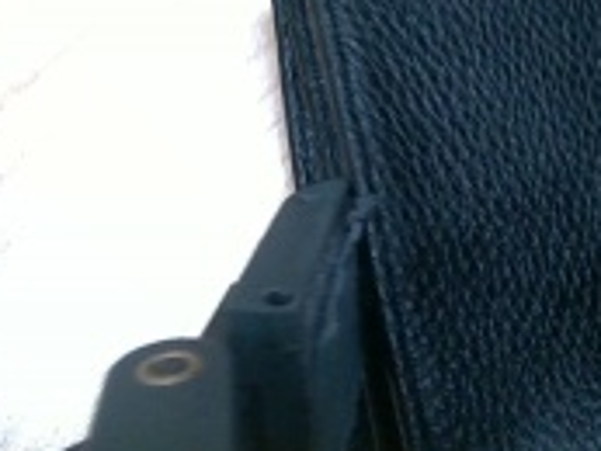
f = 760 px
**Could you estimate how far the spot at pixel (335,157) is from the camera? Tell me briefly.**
Its depth is about 10.3 cm.

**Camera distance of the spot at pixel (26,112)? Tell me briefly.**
The camera is 13.1 cm from the spot at pixel (26,112).

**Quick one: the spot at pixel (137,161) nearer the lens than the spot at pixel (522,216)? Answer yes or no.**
no

